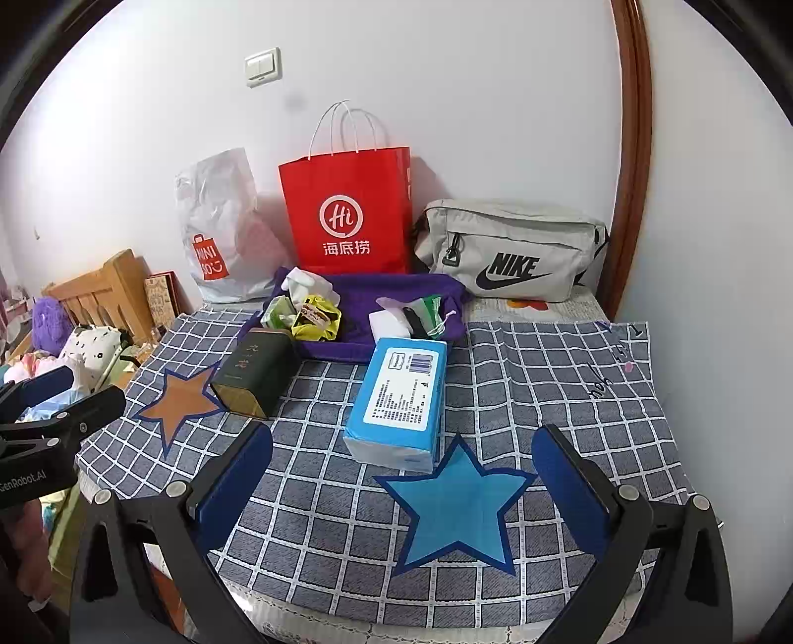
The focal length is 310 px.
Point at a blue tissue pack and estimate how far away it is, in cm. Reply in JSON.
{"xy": [392, 428], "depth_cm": 29.1}
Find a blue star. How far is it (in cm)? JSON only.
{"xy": [455, 506], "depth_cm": 27.0}
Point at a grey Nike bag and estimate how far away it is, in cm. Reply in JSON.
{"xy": [527, 251], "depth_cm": 50.6}
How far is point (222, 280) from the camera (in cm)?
54.5
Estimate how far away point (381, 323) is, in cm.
46.1
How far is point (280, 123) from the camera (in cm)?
51.2
